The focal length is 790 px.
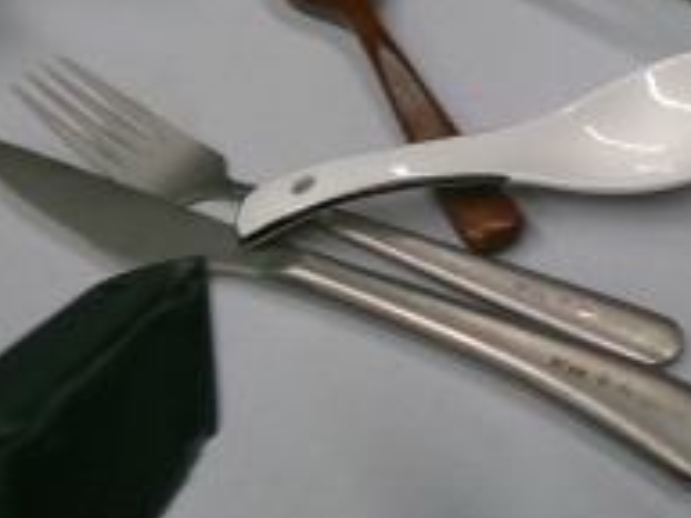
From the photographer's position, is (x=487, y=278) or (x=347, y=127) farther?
(x=347, y=127)

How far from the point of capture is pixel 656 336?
15.3 cm

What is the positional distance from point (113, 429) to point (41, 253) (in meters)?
0.17

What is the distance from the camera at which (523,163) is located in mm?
180

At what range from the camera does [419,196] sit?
199 millimetres

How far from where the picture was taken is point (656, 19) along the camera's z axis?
220 millimetres

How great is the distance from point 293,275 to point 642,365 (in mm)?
83

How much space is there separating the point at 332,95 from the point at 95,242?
0.253ft

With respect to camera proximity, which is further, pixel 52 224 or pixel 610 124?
pixel 52 224

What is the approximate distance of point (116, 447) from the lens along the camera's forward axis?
7.2 cm

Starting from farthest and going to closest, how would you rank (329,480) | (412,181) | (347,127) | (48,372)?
(347,127) > (412,181) > (329,480) > (48,372)

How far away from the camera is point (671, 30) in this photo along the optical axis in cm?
21.5

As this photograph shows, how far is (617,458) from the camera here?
0.468ft

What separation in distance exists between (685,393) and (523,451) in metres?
0.03

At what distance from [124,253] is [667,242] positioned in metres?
0.13

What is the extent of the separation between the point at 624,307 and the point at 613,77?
0.265 feet

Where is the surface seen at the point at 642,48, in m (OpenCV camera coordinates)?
(0.085, -0.061, 0.213)

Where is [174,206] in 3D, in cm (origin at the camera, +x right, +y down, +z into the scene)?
(-4.3, -1.4, 21.6)

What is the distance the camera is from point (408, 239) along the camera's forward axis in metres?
0.19

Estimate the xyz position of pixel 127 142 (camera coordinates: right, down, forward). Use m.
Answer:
(-0.062, -0.035, 0.246)

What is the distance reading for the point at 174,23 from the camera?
289mm

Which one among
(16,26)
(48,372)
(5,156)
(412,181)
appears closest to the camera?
(48,372)

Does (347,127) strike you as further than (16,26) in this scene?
No
